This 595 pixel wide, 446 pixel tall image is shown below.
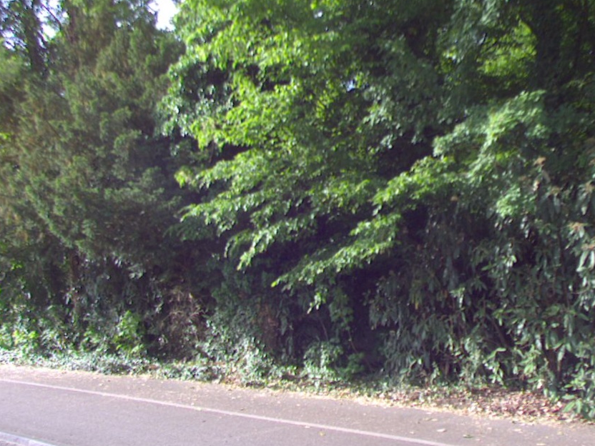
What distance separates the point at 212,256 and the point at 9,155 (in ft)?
19.6

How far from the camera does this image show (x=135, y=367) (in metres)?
14.5

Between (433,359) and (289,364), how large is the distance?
299cm

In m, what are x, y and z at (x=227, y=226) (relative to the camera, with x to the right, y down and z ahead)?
(-1.21, 0.08, 12.62)

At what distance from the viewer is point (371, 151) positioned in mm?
13260

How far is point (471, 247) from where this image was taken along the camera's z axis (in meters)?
9.92

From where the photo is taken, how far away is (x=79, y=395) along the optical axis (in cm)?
1169

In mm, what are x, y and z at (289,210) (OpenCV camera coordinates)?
(-111, -173, 10584)

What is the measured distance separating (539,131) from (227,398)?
6.05 metres

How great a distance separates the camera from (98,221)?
11.9 m

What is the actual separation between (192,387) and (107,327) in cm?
464

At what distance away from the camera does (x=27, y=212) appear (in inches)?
525

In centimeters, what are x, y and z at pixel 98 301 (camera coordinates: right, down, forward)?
(-452, 176, 1636)

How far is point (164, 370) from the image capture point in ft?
46.3

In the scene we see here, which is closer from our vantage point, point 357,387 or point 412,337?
point 357,387

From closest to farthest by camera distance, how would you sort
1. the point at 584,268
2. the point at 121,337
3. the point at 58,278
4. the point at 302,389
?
the point at 584,268 < the point at 302,389 < the point at 121,337 < the point at 58,278

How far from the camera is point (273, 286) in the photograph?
1255cm

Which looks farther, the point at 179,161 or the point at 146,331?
the point at 146,331

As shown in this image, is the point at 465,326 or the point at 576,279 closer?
the point at 576,279

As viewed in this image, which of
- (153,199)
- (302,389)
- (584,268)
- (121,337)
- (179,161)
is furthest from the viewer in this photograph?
(121,337)

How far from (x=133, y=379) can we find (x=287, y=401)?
4.63m

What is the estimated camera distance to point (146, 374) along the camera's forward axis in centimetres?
1403

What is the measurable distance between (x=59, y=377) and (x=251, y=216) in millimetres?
5783
